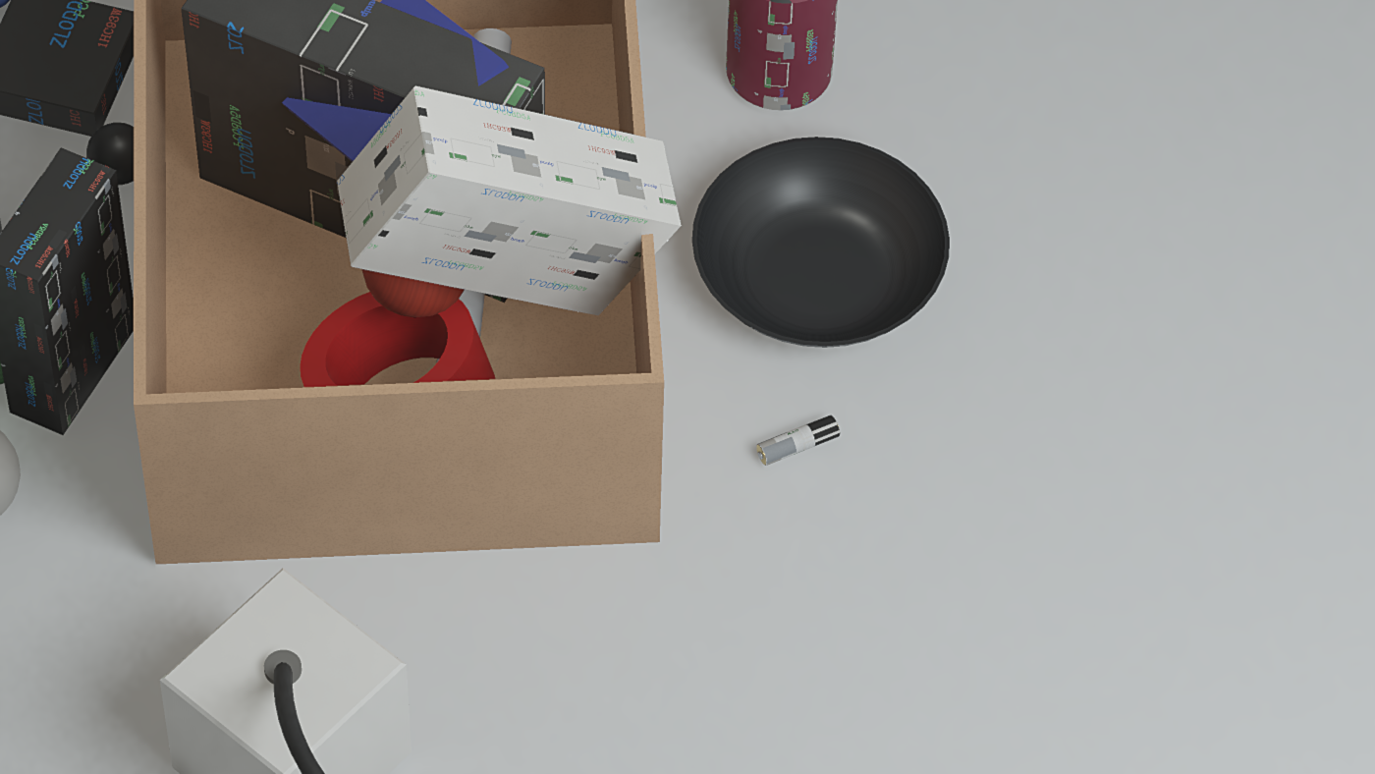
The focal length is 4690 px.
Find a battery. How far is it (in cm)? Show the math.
Location: (797, 440)
Endpoints: (758, 456), (837, 424)
Size in the image = sqrt((837 - 758)**2 + (456 - 424)**2) = 85 px
Real size ~ 5.2 cm
Depth = focal length * real size / size in the image = 4690 * 5.2 / 85 = 286.9 cm
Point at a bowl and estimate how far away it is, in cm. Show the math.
Location: (820, 242)
Endpoints: (692, 242), (949, 242)
Size in the image = 949 - 692 = 257 px
Real size ~ 15.8 cm
Depth = focal length * real size / size in the image = 4690 * 15.8 / 257 = 288.3 cm
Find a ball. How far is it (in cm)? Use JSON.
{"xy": [114, 149], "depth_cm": 291.0}
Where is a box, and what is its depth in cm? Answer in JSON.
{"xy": [63, 291], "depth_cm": 274.3}
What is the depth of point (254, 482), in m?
2.718
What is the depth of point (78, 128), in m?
2.956
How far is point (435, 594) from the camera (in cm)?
277.6
